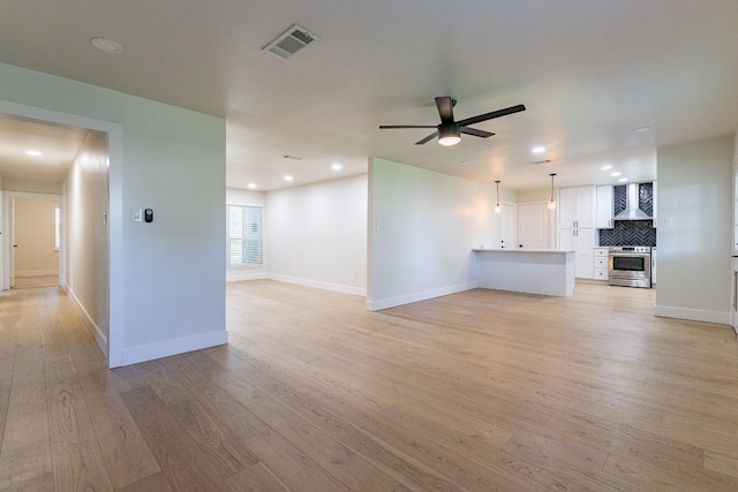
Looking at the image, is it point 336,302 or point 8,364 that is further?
point 336,302

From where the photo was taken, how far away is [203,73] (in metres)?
2.76

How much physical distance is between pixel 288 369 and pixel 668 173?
5819 mm

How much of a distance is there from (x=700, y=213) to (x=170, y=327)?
6.81m

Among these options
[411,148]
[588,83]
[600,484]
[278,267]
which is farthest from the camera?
[278,267]

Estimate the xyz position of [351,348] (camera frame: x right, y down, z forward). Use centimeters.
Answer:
(-19, 108, 367)

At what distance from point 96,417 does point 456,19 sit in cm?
338

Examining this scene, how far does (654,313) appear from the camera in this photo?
5.12m

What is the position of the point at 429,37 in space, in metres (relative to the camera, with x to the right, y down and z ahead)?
(0.40, -1.37, 2.27)

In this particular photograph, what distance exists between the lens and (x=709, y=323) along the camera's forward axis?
467 centimetres

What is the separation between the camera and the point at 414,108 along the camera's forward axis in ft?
11.5

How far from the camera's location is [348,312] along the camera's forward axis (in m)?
5.40

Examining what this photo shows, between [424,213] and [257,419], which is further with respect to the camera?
[424,213]

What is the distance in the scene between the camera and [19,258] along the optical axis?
940cm

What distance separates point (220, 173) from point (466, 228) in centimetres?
550

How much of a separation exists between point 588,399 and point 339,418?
1.80m

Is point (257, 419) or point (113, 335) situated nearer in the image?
point (257, 419)

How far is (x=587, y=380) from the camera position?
9.29ft

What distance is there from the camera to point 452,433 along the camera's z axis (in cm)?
208

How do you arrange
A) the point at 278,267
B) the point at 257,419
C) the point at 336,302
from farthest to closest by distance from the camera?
the point at 278,267 → the point at 336,302 → the point at 257,419

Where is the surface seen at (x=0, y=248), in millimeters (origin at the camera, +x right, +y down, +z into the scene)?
(-7619, 48, 7184)

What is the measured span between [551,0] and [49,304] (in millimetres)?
7926

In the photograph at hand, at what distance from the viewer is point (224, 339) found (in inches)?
150
